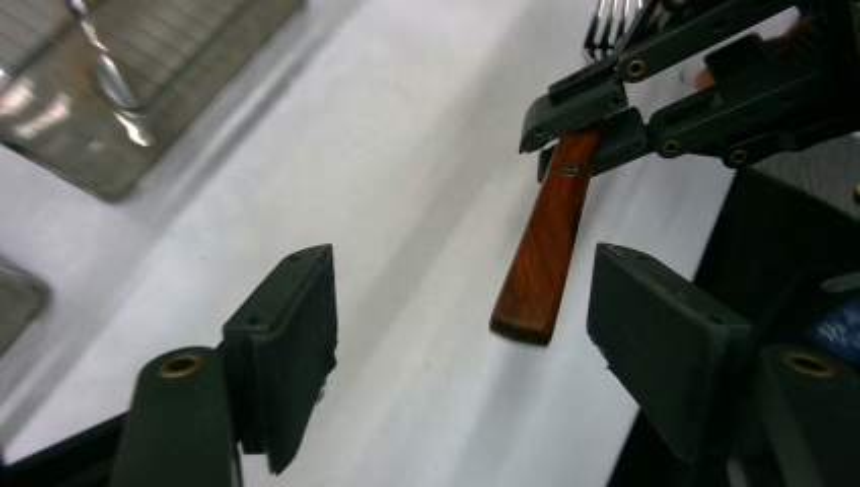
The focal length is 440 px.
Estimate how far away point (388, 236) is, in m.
0.21
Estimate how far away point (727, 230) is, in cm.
21.8
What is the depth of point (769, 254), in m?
0.22
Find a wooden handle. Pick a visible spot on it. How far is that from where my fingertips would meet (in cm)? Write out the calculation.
Where the fingertips would meet: pixel (467, 273), depth ≈ 11.4 cm
Wooden handle: pixel (532, 289), depth ≈ 12.0 cm
Forward = object depth - fingertip depth = 12.0 - 11.4 = 0.6 cm
Right of the fingertips ≈ 1.8 cm
Down from the fingertips ≈ 0.5 cm
Straight-line distance = √(forward² + right² + down²) = √(0.6² + 1.8² + 0.5²) = 2.0 cm
